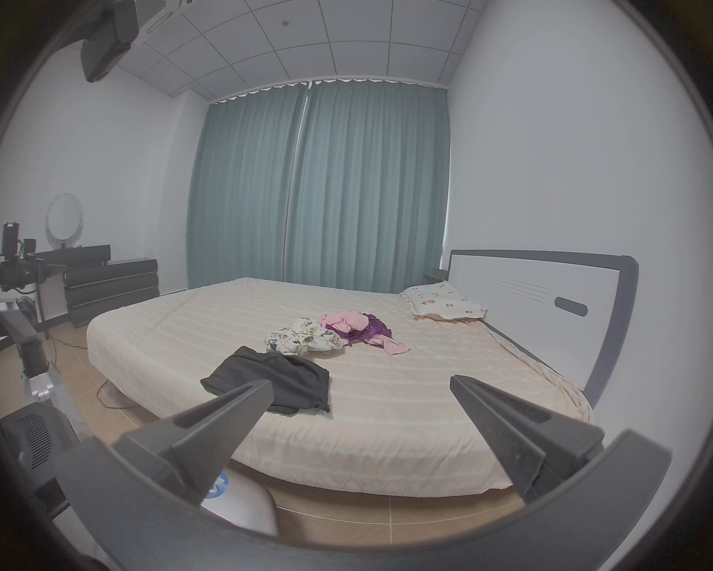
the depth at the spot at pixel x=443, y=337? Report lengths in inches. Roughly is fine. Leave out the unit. 33
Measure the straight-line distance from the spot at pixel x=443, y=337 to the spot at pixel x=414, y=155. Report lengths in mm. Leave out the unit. 1875
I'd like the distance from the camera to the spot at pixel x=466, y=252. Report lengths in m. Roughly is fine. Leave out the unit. 1.35
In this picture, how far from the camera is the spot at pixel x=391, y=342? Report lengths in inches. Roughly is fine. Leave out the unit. 28
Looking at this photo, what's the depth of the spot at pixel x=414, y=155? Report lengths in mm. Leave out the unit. 1752
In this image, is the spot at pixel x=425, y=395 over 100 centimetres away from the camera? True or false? false
